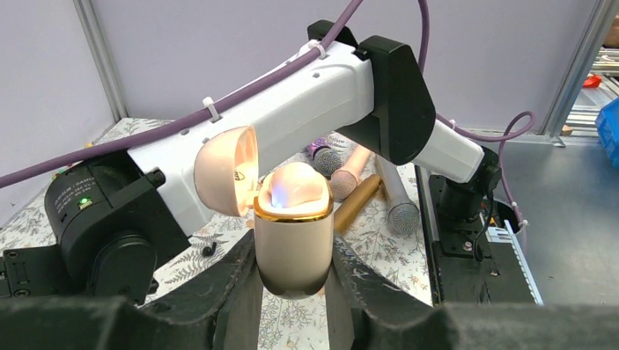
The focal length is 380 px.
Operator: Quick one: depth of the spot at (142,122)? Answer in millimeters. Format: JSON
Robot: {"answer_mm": 925}
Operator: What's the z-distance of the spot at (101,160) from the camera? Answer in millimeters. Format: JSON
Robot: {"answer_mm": 242}
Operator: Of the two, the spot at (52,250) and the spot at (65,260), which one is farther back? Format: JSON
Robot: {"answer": "spot at (52,250)"}
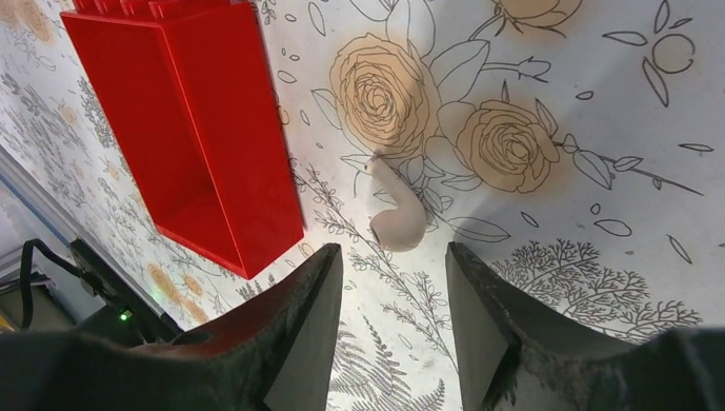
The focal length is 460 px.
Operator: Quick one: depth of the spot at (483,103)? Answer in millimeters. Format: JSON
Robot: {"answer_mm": 116}
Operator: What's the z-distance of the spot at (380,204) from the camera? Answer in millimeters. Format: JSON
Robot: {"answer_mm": 162}
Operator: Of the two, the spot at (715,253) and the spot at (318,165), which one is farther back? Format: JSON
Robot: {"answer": "spot at (318,165)"}
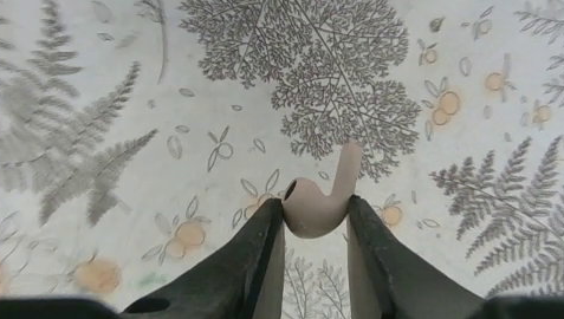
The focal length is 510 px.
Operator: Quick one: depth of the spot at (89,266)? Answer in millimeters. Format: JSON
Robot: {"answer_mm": 228}
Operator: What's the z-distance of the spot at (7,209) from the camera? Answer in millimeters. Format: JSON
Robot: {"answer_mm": 215}
